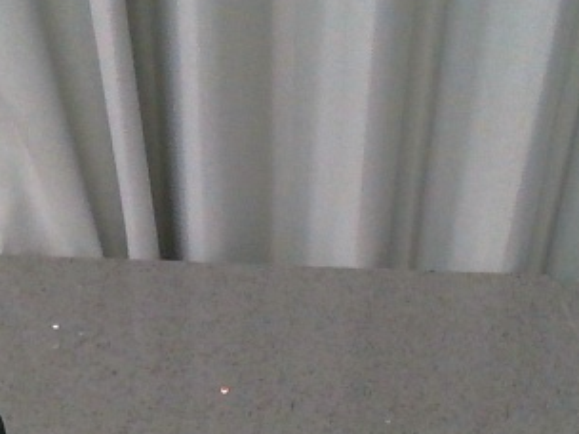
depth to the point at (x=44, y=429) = 48.6 cm
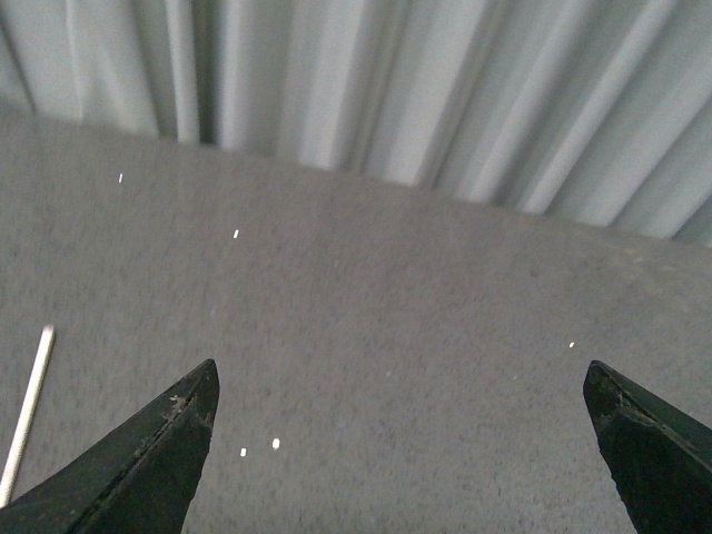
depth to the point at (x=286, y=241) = 49.2 cm
